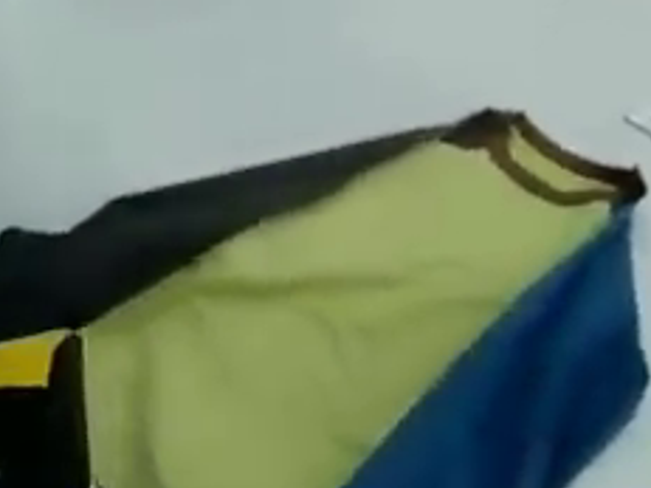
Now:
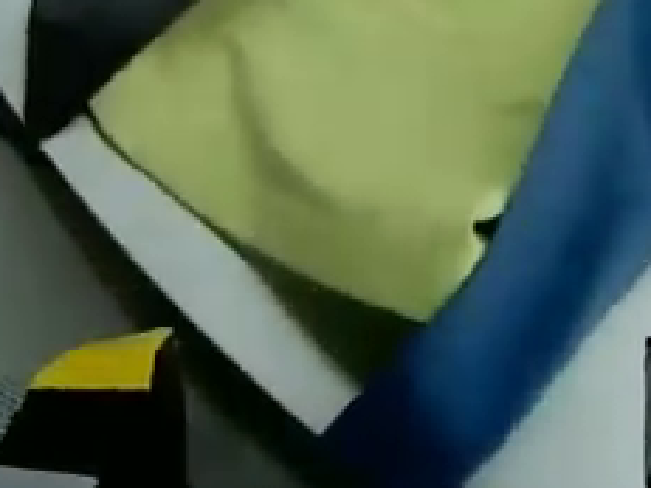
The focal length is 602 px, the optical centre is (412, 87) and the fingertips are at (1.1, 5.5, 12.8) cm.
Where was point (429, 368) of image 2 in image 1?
out of view
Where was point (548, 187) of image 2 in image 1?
out of view
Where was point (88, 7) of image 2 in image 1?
[39, 273]
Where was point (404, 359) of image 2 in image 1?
out of view
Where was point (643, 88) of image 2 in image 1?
[476, 437]
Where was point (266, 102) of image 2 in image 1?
[154, 412]
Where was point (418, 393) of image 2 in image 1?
out of view
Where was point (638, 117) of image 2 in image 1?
[460, 464]
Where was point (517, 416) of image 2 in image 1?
out of view
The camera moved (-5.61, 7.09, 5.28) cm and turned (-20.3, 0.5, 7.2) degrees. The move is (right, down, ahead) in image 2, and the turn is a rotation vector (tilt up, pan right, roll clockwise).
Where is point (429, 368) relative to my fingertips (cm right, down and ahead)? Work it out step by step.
Same point in image 1: out of view, so can't triangulate
Estimated depth: about 13.9 cm
Right of the camera: about 0.4 cm
Down from the camera: about 7.0 cm
Offset = (right, down, depth) - fingertips = (0.4, 7.0, 13.9) - (1.1, 5.5, 12.8) = (-0.7, 1.5, 1.1) cm
Between the fingers? maybe
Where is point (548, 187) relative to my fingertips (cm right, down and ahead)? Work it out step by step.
Same point in image 1: out of view, so can't triangulate
Estimated depth: about 17.8 cm
Right of the camera = (x - centre x) * depth / focal length = (548 - 412) * 17.8 / 602 = 4.0 cm
Down from the camera = (y - centre y) * depth / focal length = (187 - 87) * 17.8 / 602 = 3.0 cm
Offset = (right, down, depth) - fingertips = (4.0, 3.0, 17.8) - (1.1, 5.5, 12.8) = (2.9, -2.5, 5.0) cm
Between the fingers? no
